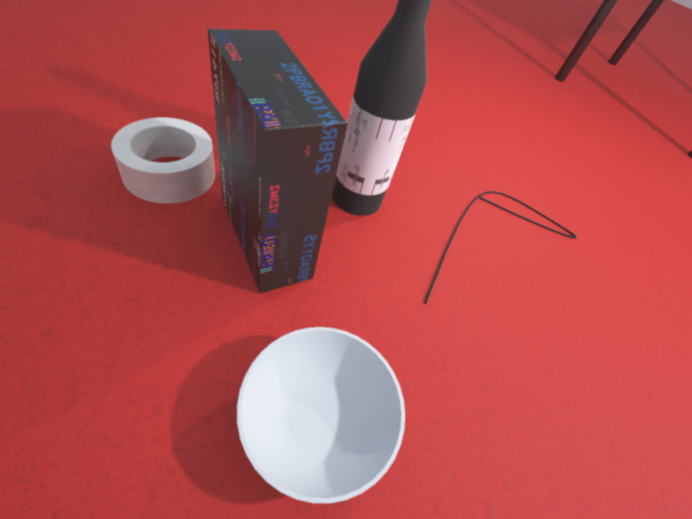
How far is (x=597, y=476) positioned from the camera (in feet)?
1.164

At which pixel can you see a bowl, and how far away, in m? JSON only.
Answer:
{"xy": [321, 415], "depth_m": 0.335}

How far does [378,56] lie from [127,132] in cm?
32.2

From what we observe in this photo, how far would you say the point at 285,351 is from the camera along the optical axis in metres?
0.338

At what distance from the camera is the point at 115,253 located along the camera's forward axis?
401 mm

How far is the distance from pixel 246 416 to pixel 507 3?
1.773 metres

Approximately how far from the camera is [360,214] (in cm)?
51.3

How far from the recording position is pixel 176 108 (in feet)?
1.922

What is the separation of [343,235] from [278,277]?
0.413 feet

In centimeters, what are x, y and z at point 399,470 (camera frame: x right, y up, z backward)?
(4.7, -18.7, -32.3)

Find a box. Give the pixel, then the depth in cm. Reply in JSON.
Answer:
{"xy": [273, 152], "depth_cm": 26.5}

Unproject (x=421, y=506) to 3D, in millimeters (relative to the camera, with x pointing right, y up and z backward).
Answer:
(64, -210, -309)

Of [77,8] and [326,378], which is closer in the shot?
[326,378]

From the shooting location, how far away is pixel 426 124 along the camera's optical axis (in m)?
0.715

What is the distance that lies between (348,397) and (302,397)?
0.044 meters

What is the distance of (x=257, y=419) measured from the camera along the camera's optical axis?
307 millimetres

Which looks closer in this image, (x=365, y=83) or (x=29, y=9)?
(x=365, y=83)

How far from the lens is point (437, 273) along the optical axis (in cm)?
47.1

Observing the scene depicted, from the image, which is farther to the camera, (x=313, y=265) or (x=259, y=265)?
(x=313, y=265)
